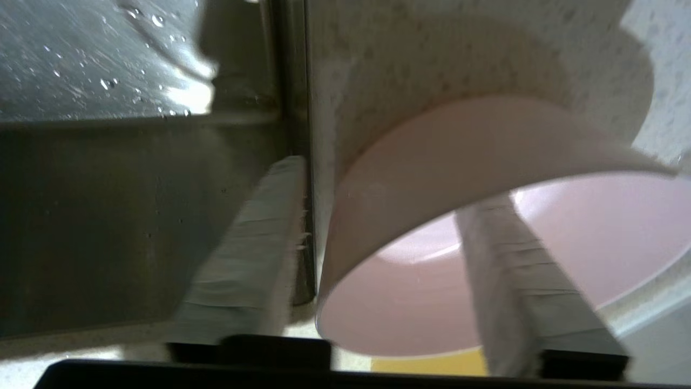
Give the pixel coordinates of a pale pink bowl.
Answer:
(459, 146)

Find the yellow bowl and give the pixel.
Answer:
(427, 364)

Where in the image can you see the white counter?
(432, 48)

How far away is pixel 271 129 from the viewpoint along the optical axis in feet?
1.126

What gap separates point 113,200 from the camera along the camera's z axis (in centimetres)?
29.4
